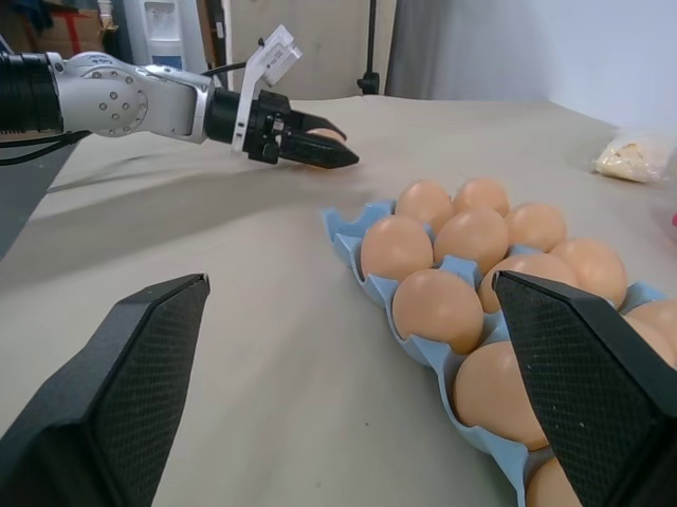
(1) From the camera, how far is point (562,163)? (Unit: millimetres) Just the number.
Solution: 497
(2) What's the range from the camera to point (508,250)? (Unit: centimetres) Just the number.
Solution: 24.6
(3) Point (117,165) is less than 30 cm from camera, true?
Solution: no
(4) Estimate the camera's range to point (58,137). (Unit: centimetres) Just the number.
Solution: 34.1
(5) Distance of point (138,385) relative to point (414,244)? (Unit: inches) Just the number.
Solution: 7.2
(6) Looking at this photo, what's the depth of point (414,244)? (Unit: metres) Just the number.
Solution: 0.229
